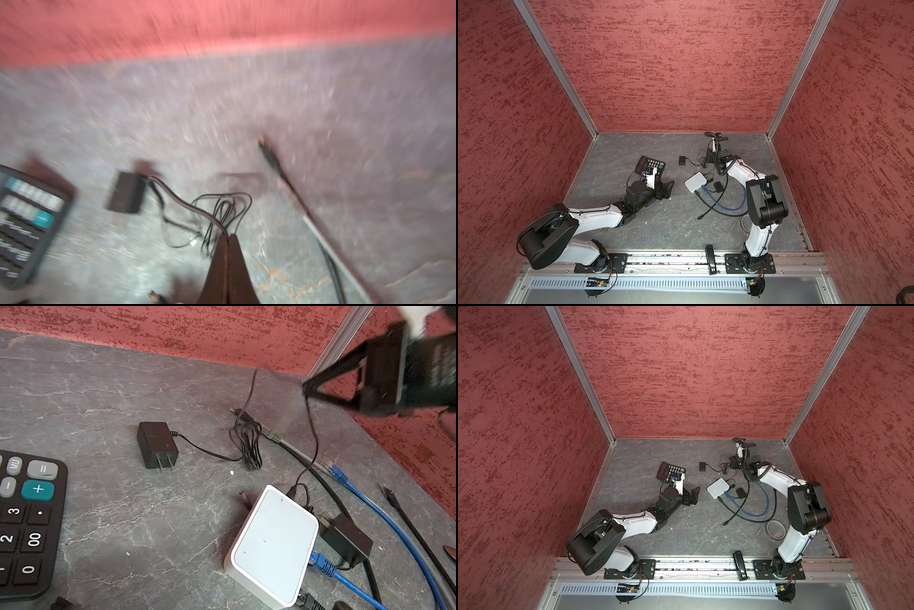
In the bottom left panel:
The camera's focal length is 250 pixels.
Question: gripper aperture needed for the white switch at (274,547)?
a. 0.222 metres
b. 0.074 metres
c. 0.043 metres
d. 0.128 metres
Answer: b

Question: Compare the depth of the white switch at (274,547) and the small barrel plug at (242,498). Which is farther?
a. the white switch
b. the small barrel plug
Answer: b

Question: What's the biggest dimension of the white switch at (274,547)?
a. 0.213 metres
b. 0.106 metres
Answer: b

